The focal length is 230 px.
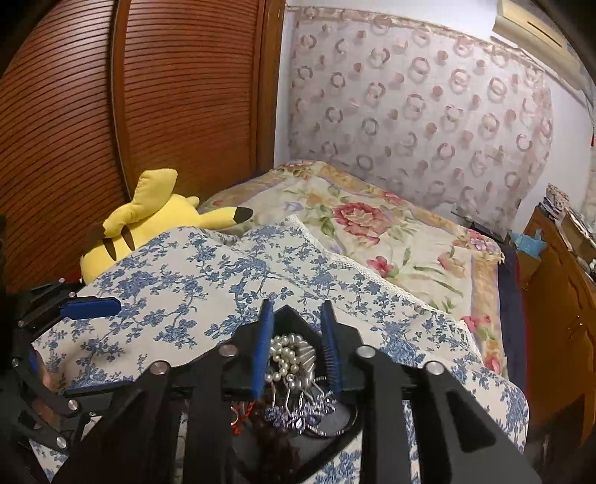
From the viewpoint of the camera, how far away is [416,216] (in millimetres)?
1042

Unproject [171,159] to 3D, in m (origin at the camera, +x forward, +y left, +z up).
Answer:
(0.745, 0.489, 0.359)

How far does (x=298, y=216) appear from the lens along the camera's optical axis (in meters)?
0.915

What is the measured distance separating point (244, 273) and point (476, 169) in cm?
188.9

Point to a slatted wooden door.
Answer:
(112,112)

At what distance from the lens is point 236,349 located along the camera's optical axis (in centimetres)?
7.8

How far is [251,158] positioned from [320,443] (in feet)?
4.167

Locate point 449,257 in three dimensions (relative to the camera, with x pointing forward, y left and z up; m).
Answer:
(0.826, -0.653, -0.024)

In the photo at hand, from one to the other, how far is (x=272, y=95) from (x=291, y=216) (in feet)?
4.610

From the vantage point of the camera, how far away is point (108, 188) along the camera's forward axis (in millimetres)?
580

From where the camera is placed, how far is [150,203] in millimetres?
493

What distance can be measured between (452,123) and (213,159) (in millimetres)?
1665

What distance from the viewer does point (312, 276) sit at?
2.002 feet

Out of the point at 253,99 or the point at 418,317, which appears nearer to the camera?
the point at 418,317

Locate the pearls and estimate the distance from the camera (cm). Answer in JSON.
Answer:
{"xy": [287, 354], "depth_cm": 20.0}

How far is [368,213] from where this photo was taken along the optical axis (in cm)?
102.1

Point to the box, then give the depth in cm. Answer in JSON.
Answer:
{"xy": [294, 315], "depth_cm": 20.6}

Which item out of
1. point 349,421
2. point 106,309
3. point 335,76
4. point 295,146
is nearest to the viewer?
point 106,309

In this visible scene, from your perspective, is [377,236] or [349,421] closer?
[349,421]

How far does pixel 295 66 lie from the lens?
1555mm
